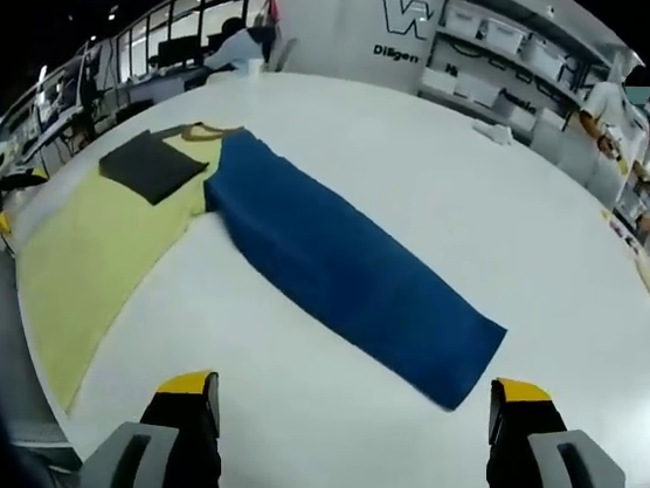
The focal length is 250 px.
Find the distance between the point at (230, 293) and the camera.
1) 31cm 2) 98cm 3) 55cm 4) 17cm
4) 17cm
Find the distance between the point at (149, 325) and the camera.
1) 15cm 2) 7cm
1) 15cm
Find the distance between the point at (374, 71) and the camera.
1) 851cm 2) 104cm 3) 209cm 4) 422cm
3) 209cm
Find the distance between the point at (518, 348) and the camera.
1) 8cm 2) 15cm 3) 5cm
2) 15cm
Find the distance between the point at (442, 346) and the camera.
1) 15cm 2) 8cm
1) 15cm
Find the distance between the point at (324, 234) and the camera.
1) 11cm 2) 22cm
2) 22cm
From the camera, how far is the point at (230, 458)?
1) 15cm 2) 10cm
2) 10cm
